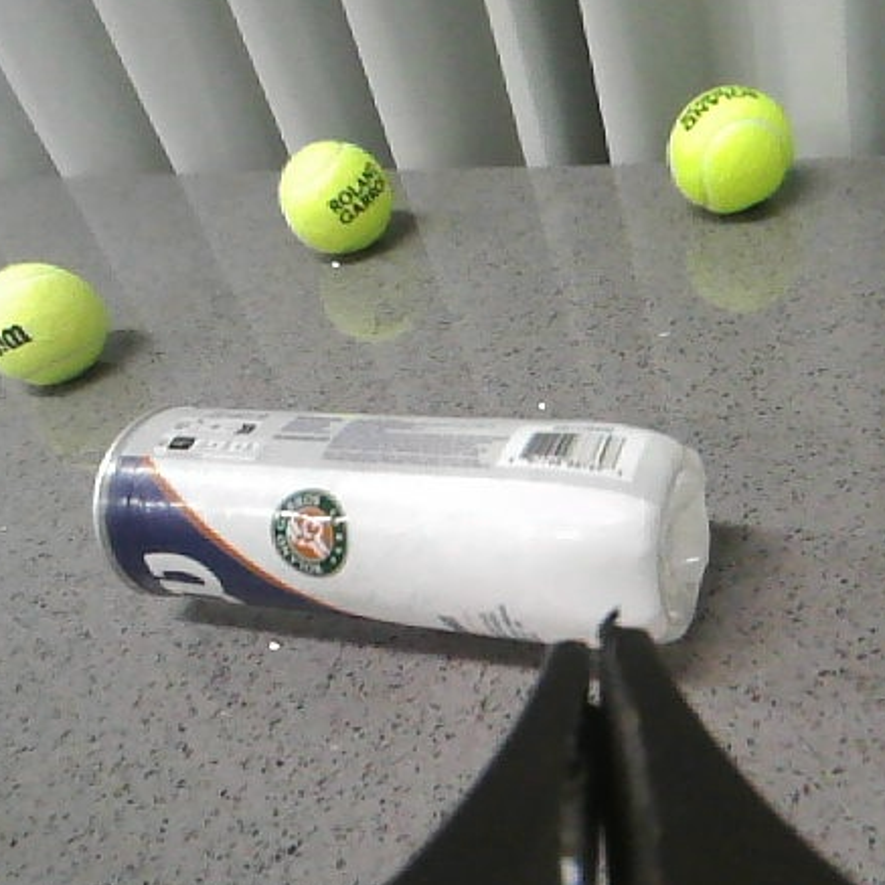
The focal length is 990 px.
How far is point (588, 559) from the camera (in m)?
0.29
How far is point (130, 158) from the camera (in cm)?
91.0
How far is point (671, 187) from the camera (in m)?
0.62
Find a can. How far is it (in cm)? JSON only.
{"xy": [511, 529], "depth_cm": 29.7}
